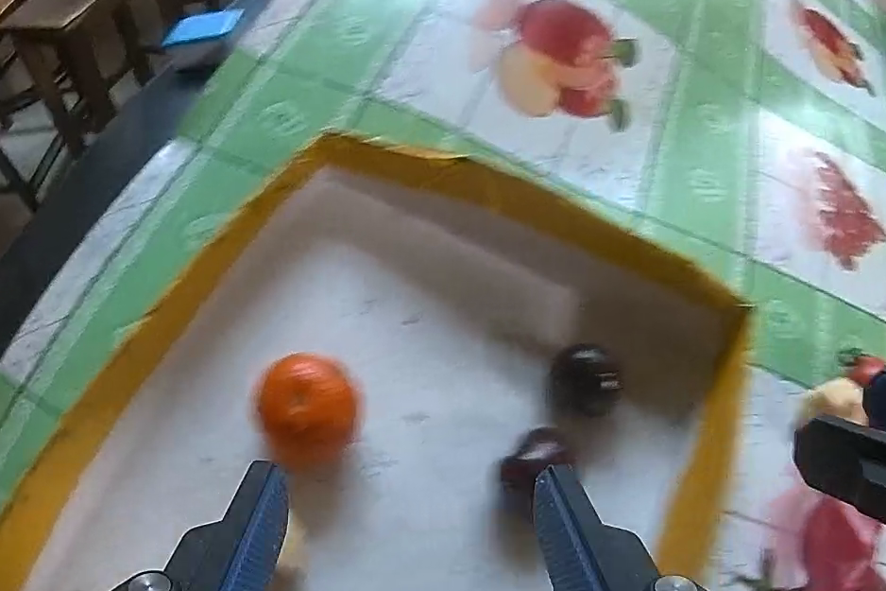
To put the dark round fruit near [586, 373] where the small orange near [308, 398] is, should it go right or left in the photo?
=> Left.
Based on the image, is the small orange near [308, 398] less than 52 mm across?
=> Yes.
